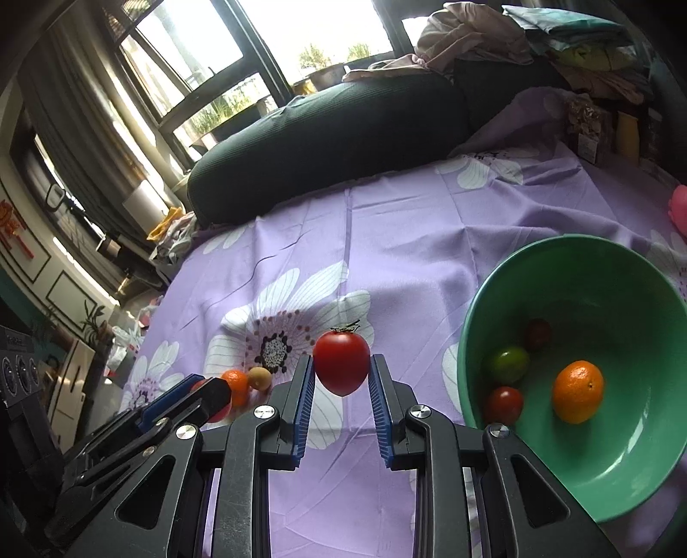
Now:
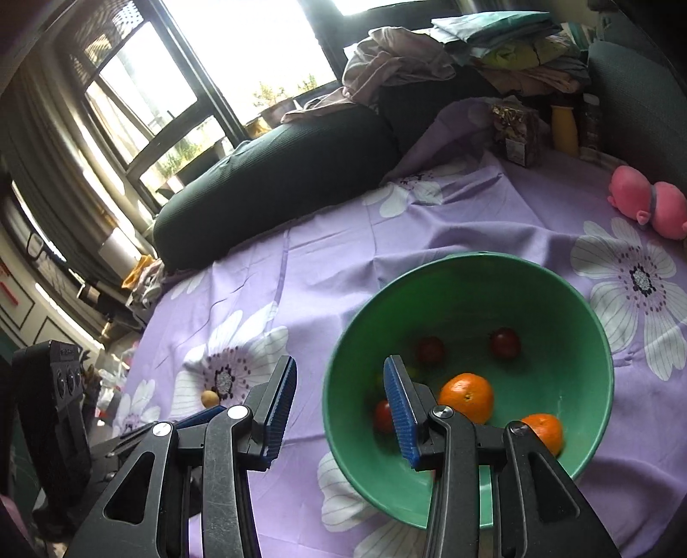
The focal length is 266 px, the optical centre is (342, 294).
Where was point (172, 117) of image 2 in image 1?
[213, 73]
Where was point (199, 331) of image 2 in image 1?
[239, 289]
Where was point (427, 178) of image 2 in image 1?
[504, 157]
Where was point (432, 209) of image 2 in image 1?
[516, 188]
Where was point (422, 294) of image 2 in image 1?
[541, 270]
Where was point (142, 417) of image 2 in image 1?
[160, 384]
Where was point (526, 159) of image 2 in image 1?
[596, 157]
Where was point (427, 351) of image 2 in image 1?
[537, 333]
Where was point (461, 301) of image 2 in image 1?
[570, 285]
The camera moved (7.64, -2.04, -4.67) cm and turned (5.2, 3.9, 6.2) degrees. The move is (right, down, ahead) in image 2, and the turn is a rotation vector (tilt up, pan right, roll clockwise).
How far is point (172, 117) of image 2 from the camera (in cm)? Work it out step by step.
Match in image 1: (213, 73)
Lens distortion: too large to triangulate
Depth by eye ≈ 103.6 cm
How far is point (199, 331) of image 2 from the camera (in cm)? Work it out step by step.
Match in image 1: (239, 289)
Lens distortion: too large to triangulate
Depth by eye ≈ 45.4 cm
